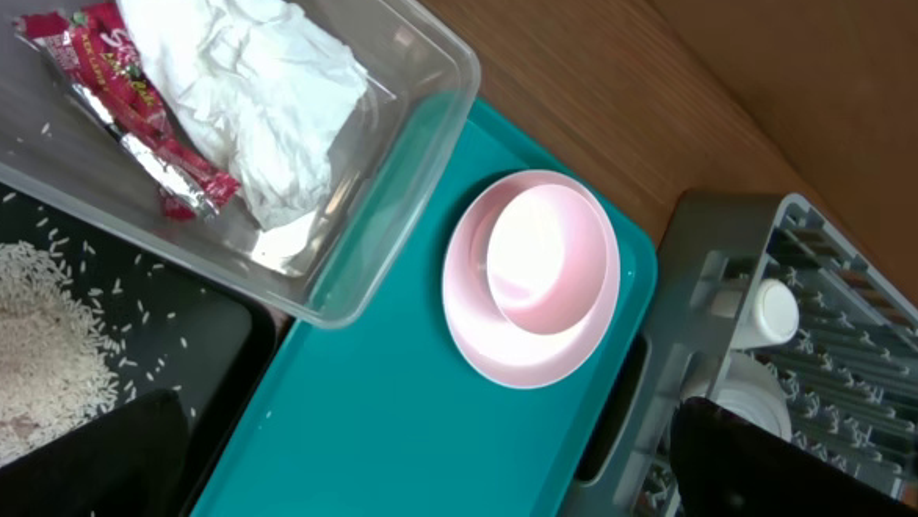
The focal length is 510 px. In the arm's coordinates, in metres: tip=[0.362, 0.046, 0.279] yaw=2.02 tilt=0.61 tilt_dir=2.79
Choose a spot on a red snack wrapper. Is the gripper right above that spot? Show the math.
Red snack wrapper: pixel (86, 41)
Spot straight below the gripper: (256, 279)
Offset right in the picture ≈ -0.083 m
Offset up in the picture ≈ 0.131 m
Picture right, in the arm's axes = (cos(yaw), sin(yaw)) = (cos(2.02), sin(2.02)) = (-0.434, 0.901)
Picture up, in the arm's axes = (-sin(yaw), cos(yaw)) = (-0.901, -0.434)
Move = offset right × picture right + offset up × picture up = -0.083 × (-0.434, 0.901) + 0.131 × (-0.901, -0.434) = (-0.082, -0.132) m
Goal = tip + move = (0.362, 0.046) + (-0.082, -0.132) = (0.280, -0.086) m
Distance to move = √((-0.082)² + (-0.132)²) = 0.155 m
Lined up (within 0.02 m)? 0.155 ≥ 0.02, so no
